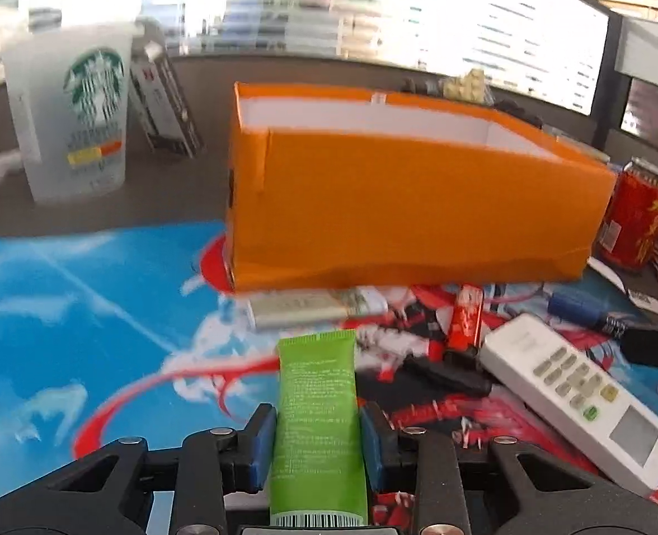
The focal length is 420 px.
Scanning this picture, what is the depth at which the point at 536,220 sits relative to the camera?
0.277m

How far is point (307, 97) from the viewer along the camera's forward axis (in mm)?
387

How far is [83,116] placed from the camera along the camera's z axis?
1.071ft

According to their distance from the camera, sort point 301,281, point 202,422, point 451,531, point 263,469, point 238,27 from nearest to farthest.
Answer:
point 451,531
point 263,469
point 202,422
point 301,281
point 238,27

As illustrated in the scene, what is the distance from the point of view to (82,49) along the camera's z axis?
0.291 meters

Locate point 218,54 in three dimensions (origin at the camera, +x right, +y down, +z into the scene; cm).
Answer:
(-14.2, -28.3, 48.7)

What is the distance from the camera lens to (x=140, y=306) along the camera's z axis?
240 mm

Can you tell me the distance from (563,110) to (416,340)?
0.614 meters

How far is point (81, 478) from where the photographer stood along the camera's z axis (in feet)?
0.224

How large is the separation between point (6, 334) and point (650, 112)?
2.904ft

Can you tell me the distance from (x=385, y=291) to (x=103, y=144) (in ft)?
1.010

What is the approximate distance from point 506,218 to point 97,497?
27.7 cm

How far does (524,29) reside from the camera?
54.0 cm

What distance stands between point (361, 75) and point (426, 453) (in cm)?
55.0

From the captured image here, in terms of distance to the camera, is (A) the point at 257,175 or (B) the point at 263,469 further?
(A) the point at 257,175

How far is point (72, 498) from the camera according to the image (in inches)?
2.27

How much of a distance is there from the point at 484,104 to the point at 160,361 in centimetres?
56.5

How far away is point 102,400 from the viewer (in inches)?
6.89

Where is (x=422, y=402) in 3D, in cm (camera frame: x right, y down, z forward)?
(4.8, 6.7, 20.0)

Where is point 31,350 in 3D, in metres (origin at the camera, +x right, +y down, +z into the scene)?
(-0.172, 0.043, 0.194)

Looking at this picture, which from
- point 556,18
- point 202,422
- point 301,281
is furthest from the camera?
point 556,18

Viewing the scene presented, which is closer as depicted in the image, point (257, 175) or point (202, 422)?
point (202, 422)
